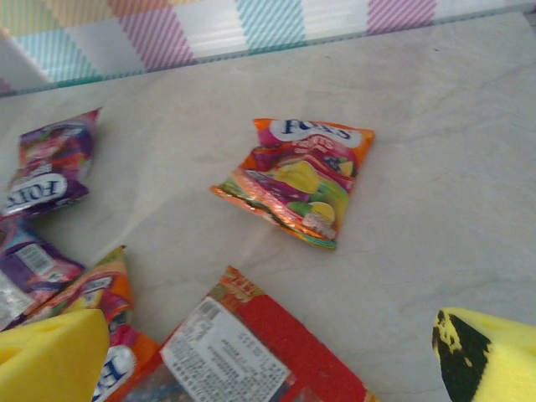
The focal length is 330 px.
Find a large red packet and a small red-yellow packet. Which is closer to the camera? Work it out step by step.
Large red packet: pixel (242, 352), depth: about 24.9 cm
Small red-yellow packet: pixel (297, 181), depth: about 30.1 cm
Comparison: 24.9 < 30.1
Answer: large red packet
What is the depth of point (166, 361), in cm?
25.9
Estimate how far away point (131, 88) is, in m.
0.51
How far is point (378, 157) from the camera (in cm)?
35.9
